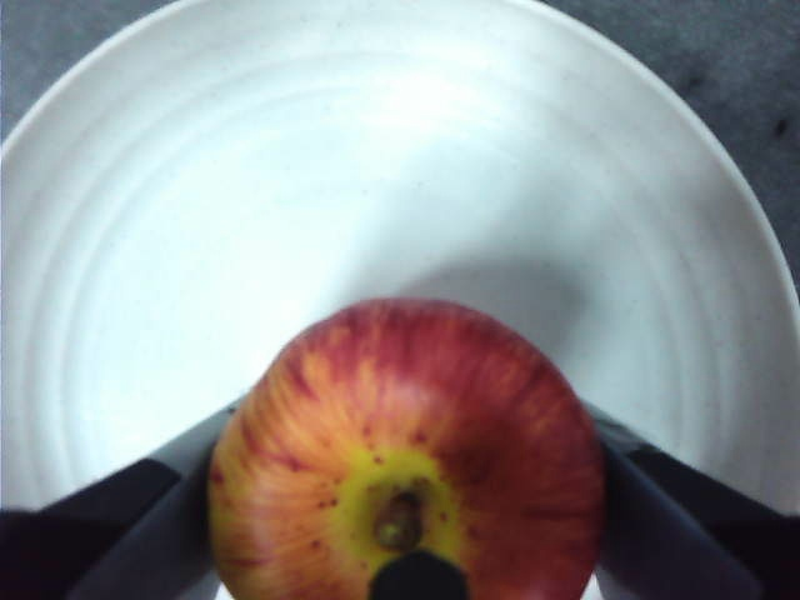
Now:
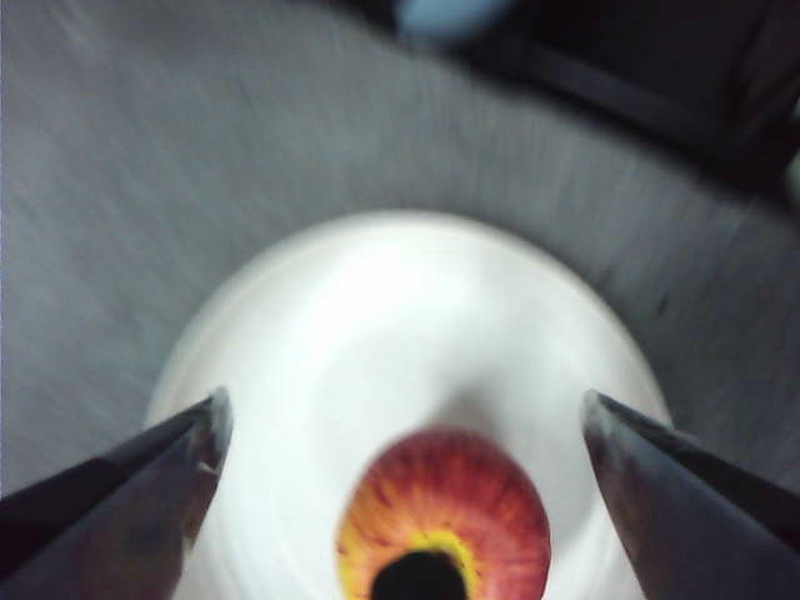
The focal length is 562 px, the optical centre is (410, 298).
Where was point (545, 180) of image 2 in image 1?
out of view
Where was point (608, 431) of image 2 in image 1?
on the gripper
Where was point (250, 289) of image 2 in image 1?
[72, 102]
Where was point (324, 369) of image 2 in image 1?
[227, 243]
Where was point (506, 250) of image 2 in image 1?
[539, 19]
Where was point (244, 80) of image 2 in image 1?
out of view
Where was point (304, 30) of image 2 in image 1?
out of view
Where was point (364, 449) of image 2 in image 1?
hidden
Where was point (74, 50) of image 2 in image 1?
out of view
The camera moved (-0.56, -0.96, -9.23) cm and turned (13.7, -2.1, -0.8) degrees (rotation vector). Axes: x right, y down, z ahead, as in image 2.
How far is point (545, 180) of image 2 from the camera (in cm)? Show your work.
Same point in image 1: out of view, so can't triangulate
Depth by eye ≈ 25.1 cm
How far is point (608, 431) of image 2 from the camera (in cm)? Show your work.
Same point in image 1: it moves with the camera, so can't triangulate
Depth by eye ≈ 11.9 cm
